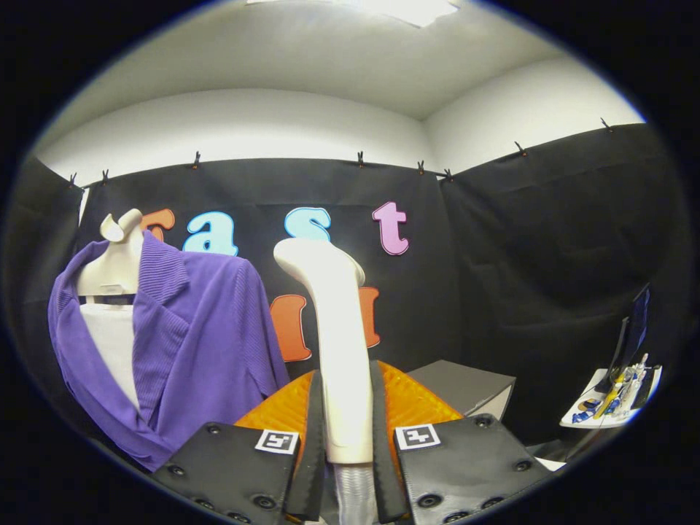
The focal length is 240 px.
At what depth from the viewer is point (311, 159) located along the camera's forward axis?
1.133 m

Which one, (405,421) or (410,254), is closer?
(405,421)

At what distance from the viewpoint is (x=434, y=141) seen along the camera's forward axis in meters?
2.203

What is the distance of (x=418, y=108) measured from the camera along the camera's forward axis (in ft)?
7.048

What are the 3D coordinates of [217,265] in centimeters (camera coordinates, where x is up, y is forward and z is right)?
(-0.2, 29.1, -18.0)

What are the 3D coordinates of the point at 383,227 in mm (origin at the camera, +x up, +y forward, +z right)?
(202, 1166, 168)

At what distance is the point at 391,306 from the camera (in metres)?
1.084

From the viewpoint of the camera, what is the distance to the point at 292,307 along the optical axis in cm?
90.6

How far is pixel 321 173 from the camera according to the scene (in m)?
1.128

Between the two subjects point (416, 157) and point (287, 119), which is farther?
point (416, 157)

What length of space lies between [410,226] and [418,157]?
1473 millimetres

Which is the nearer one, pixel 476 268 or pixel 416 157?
pixel 476 268

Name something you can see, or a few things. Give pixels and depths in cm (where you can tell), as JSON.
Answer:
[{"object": "steamer", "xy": [336, 343], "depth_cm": 12.3}, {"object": "mannequin", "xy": [116, 265]}, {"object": "jacket", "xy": [197, 343], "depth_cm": 23.5}]

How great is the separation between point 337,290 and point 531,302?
1211 mm

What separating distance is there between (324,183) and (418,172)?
2.116ft

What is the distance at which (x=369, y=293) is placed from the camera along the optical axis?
1.055m

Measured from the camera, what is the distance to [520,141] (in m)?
1.307

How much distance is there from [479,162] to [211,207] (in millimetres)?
2087
